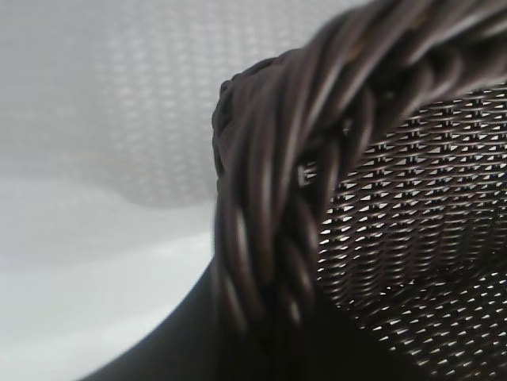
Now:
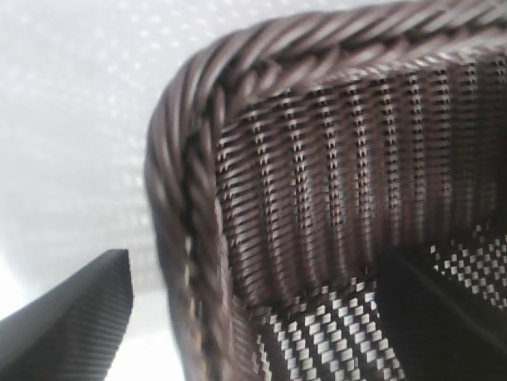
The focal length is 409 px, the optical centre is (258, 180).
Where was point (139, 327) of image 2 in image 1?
[115, 279]
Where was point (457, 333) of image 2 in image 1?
on the gripper
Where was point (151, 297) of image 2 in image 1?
[132, 252]
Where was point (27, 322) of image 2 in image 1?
on the gripper
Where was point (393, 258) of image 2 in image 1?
on the gripper
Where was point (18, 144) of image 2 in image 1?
[42, 83]
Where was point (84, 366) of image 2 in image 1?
on the gripper
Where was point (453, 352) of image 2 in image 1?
on the gripper
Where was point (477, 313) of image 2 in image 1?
on the gripper
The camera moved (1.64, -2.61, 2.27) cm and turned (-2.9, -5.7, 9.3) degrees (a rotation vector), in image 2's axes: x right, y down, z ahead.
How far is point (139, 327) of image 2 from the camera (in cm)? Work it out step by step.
In image 1: (115, 279)
Lens distortion: small
Corrected for the turn = (115, 279) rotated by (2.9, 5.7, -9.3) degrees = (176, 273)
Parallax in y = 273 − 327 = -54 px
Pixels from centre = 273 − 180 = 93 px
Depth = (focal length × move down − pixels from centre × move ahead) ÷ parallax = (409 × (-2.61) − 93 × 2.27) ÷ (-54) = (-1067.49 − 211.11) ÷ (-54) = -1278.6 ÷ (-54) = 23.7 cm
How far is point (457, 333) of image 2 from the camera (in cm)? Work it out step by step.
In image 1: it moves with the camera, so can't triangulate
Depth ≈ 8.5 cm
